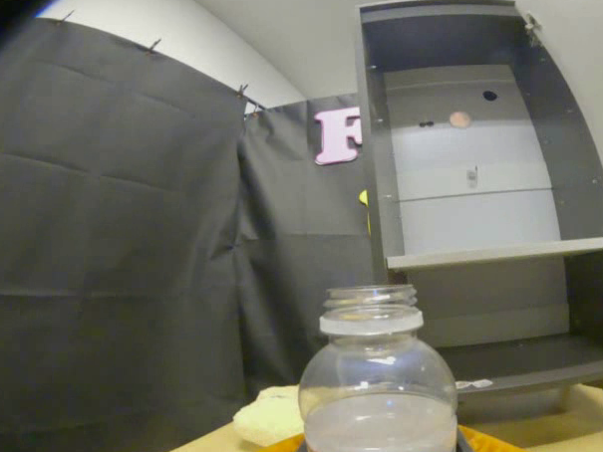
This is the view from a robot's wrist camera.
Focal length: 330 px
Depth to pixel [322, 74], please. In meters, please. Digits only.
2.752
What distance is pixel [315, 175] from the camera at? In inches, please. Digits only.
48.7
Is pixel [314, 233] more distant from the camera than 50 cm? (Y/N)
Y
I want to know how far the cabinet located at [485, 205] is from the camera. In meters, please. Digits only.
0.624
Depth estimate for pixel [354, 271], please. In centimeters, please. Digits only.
102.9
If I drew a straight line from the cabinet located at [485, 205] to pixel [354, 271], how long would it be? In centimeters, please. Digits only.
52.1
